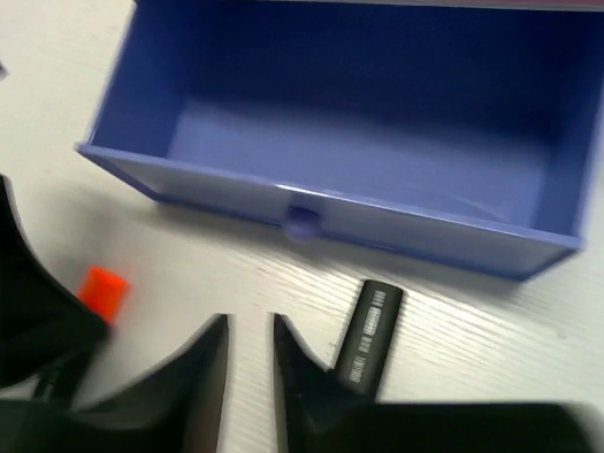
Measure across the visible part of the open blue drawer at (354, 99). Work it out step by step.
Real size ≈ 22.2 cm
Edges: (120, 50), (593, 151)
Apparent size = √((593 − 120)² + (151 − 50)²) = 484 px
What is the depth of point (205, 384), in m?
0.090
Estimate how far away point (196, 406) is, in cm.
7.9
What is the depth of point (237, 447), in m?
0.249
